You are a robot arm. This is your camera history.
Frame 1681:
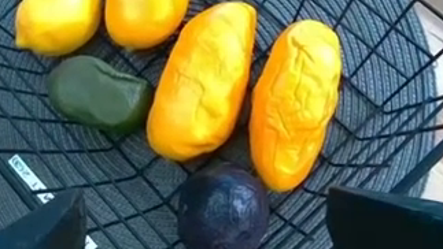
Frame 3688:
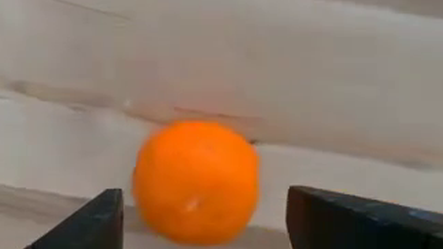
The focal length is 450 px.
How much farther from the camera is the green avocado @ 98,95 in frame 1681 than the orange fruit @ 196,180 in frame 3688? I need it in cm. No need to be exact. 16 centimeters
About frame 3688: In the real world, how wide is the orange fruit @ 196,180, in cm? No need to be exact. 4 centimeters
